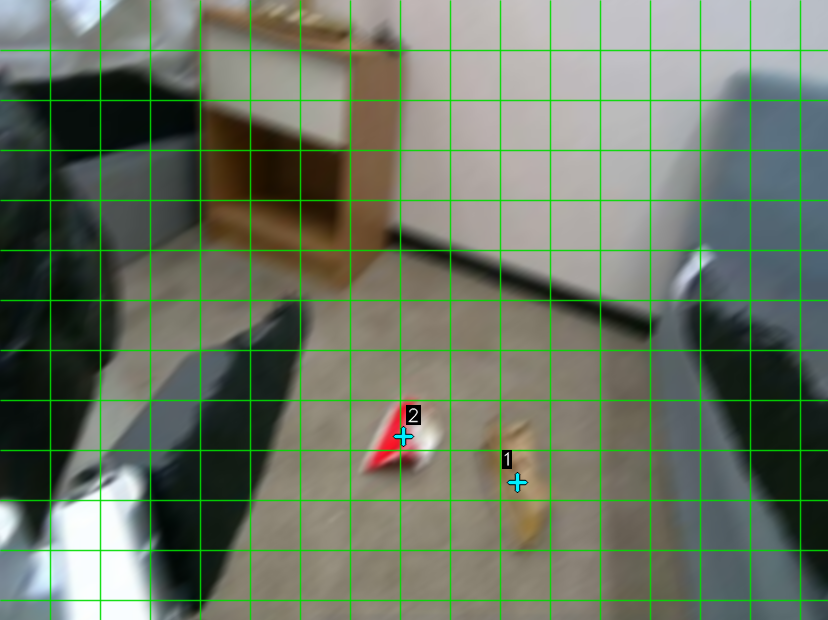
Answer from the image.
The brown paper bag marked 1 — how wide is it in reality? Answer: About 84 mm
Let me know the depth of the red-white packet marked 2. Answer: About 826 mm
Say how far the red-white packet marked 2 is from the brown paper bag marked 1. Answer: About 208 mm
